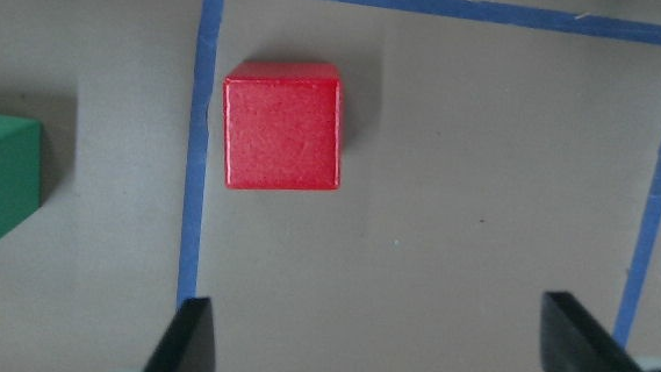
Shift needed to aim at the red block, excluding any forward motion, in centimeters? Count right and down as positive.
-3, -5
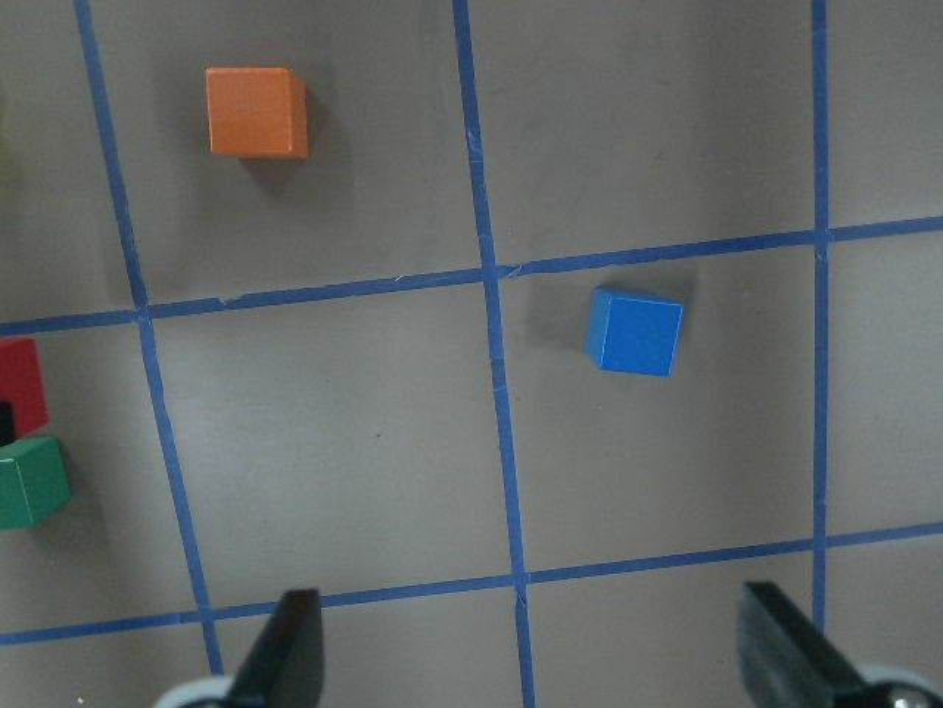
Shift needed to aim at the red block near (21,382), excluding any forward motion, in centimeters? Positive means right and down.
-28, -1
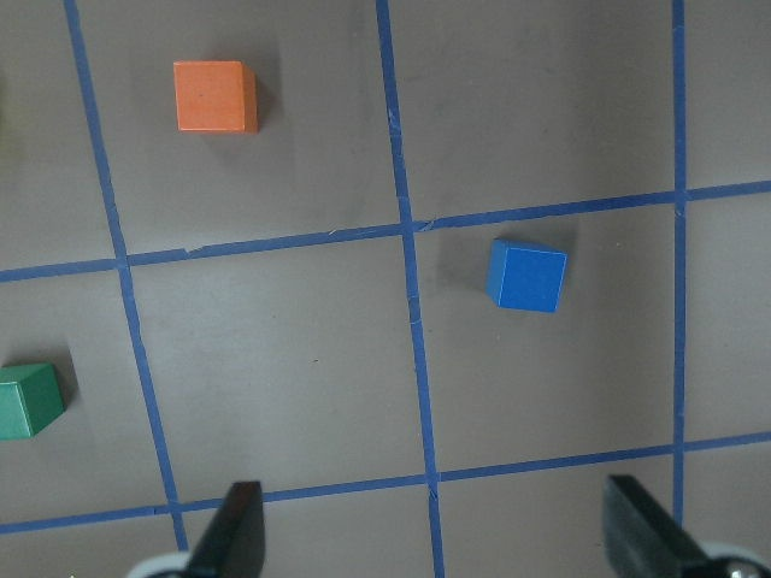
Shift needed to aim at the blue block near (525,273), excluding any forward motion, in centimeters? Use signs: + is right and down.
10, -4
